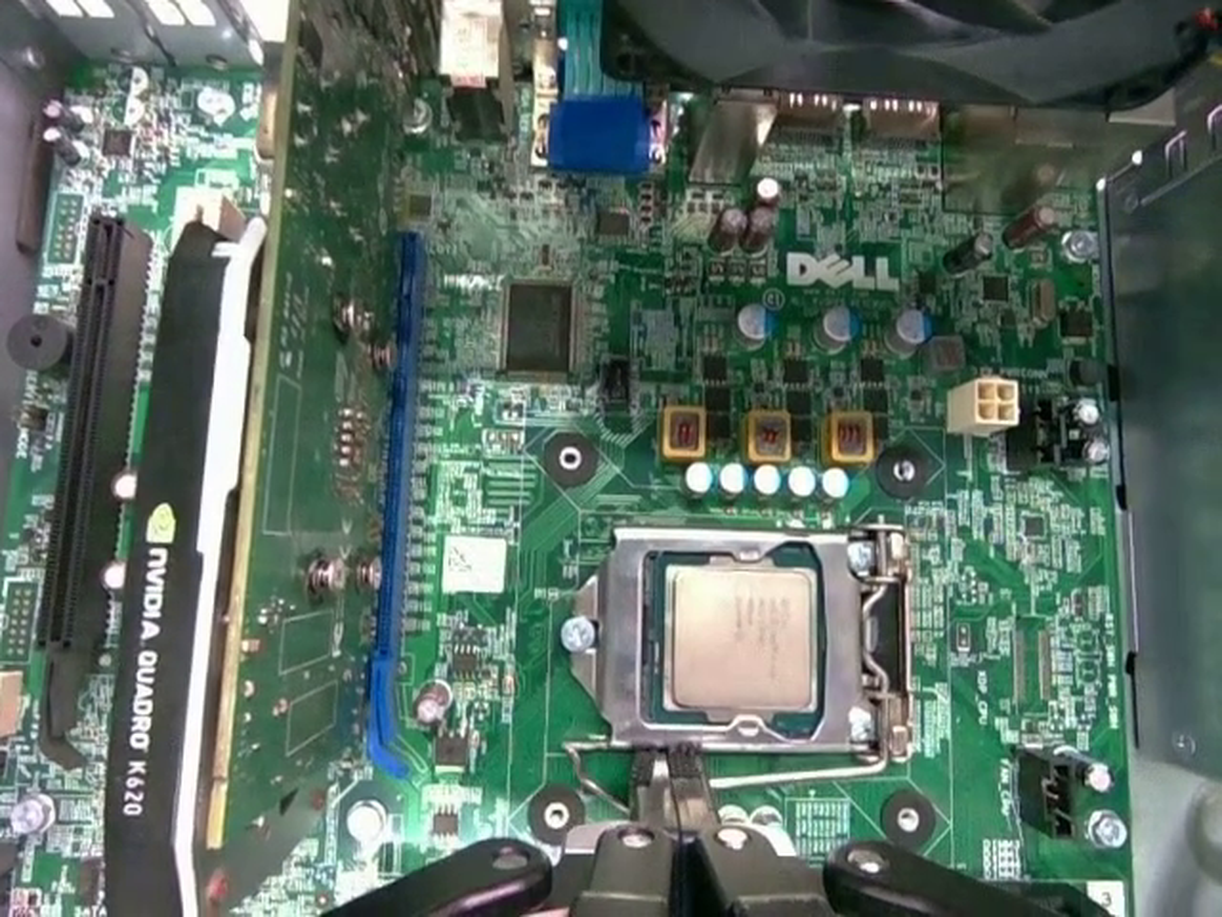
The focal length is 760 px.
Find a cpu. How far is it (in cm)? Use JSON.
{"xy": [741, 642], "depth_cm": 15.8}
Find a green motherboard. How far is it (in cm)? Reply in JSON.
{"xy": [571, 400], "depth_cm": 16.8}
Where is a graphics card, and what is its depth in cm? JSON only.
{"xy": [174, 574], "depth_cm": 9.1}
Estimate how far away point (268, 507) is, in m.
0.096
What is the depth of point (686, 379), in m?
0.170
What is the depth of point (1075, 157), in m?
0.165
